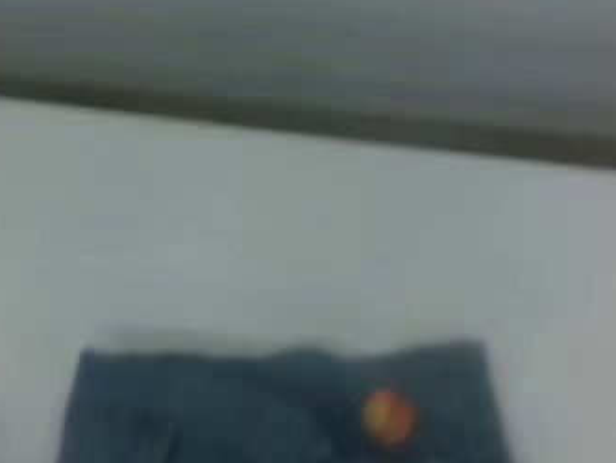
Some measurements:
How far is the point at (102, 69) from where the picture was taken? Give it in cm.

80.1 cm

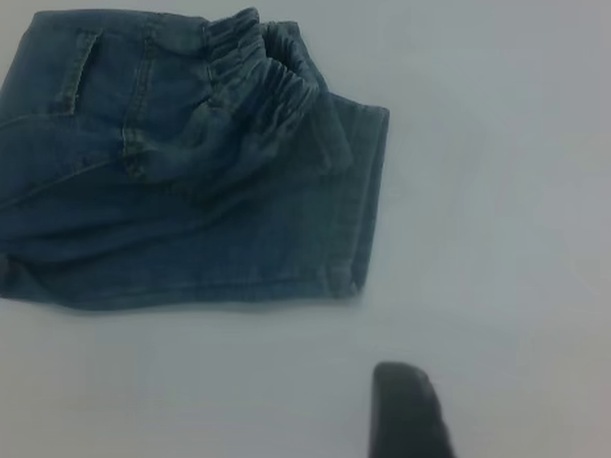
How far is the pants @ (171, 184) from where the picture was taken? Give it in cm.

50.7 cm

